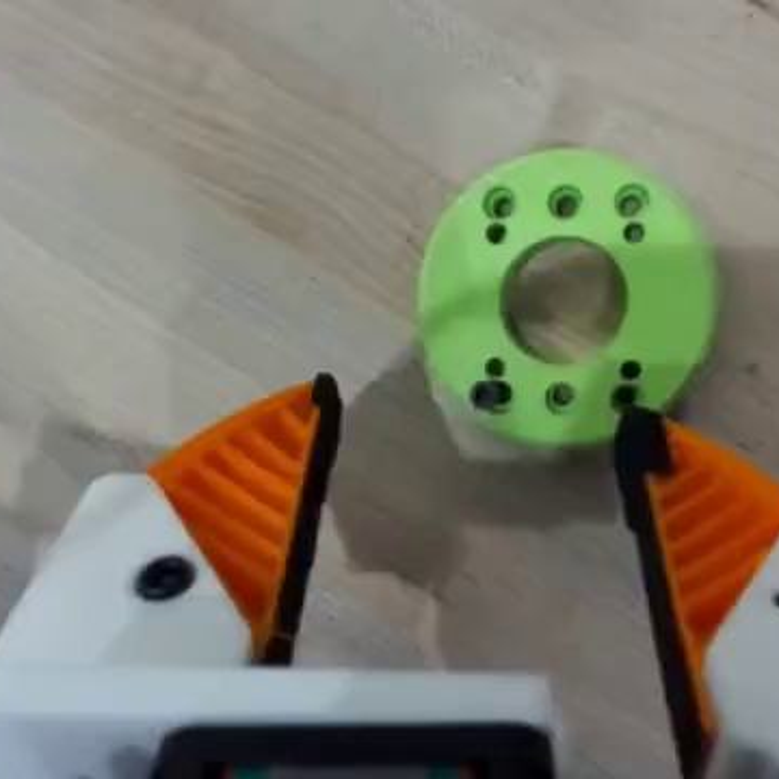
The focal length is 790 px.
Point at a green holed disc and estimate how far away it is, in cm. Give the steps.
Location: (568, 193)
Edges: (418, 297), (715, 297)
Size in the image = 715 − 418 = 297 px
Actual size ≈ 8.7 cm
Depth = focal length × actual size / size in the image = 790 × 8.7 / 297 = 23.1 cm
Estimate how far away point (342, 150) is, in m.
0.258
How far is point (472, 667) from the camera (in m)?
0.266
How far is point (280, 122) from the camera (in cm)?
26.1
